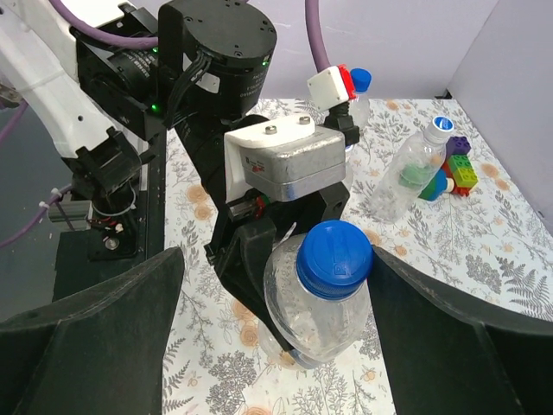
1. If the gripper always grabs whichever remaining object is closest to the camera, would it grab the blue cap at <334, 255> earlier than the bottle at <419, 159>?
Yes.
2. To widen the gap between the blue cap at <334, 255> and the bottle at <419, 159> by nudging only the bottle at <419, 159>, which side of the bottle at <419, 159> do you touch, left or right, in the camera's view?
Left.
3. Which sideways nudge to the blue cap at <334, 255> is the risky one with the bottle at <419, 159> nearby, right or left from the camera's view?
Right.
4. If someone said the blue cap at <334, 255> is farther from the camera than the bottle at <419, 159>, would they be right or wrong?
Wrong.
